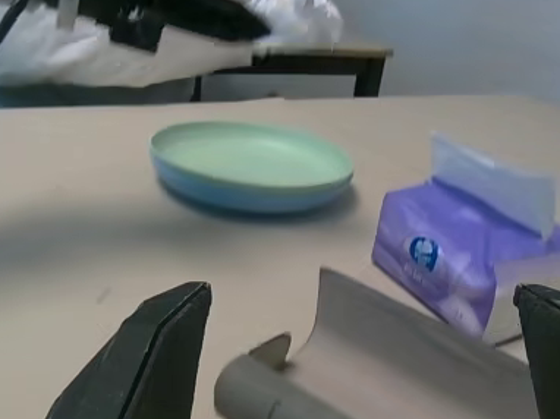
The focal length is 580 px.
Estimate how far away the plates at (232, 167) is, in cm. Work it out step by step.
Actual size: about 17.2 cm
Edges: (151, 159), (351, 179)
Apparent size = sqrt((351 - 151)^2 + (179 - 159)^2) = 201 px
Distance from the camera = focal length * actual size / apparent size = 580 * 17.2 / 201 = 49.6 cm
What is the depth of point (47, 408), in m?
0.264
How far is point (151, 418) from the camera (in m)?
0.090
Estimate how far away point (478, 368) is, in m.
0.276
